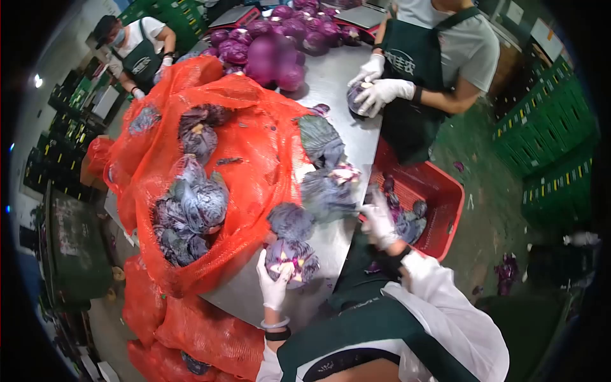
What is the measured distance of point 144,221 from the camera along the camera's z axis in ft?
1.419

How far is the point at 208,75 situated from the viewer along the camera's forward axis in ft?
1.846

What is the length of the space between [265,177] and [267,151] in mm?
94

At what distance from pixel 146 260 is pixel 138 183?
0.255m

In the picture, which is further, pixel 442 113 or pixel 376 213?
pixel 442 113

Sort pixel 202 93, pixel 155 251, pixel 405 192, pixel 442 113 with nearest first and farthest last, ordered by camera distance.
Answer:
pixel 155 251 < pixel 202 93 < pixel 442 113 < pixel 405 192

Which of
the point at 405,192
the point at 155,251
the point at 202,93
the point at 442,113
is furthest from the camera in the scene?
the point at 405,192

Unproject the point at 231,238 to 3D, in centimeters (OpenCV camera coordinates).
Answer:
(-22.0, 14.4, 52.3)

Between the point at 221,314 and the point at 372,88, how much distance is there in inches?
41.53

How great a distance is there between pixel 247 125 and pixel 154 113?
351mm

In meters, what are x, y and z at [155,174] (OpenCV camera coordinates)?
(-0.495, -0.044, 0.492)

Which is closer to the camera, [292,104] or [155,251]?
[155,251]

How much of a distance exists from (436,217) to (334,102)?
33.21 inches

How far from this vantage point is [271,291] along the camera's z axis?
40.0cm

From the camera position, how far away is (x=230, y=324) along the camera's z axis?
649mm

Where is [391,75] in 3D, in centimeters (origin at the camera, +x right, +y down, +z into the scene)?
(31.3, -42.7, 60.0)

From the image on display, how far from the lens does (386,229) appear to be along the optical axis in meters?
0.424

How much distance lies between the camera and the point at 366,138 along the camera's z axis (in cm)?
63.2

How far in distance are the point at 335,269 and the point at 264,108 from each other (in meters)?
0.613

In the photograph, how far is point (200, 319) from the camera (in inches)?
25.12

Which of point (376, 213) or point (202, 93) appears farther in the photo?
point (202, 93)

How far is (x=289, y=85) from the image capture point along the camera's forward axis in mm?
655

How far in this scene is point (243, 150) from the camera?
648 millimetres
